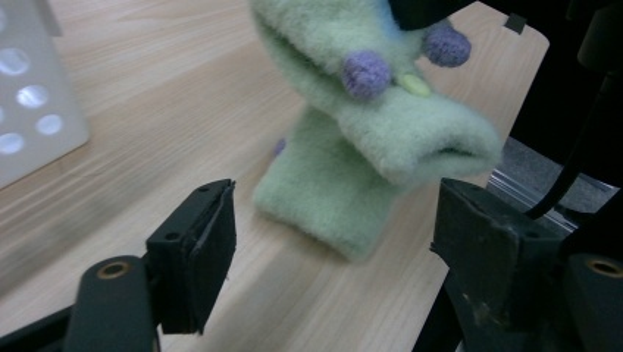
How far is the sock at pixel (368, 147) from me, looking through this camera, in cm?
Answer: Maybe 10.0 centimetres.
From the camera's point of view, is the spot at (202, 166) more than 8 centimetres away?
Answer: Yes.
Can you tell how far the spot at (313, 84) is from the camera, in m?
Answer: 0.111 metres from the camera.
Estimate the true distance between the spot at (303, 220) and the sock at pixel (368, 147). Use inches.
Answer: They're about 2.0 inches apart.
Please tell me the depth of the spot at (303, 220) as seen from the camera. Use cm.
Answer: The depth is 13.7 centimetres.
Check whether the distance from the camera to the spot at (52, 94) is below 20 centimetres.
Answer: Yes.
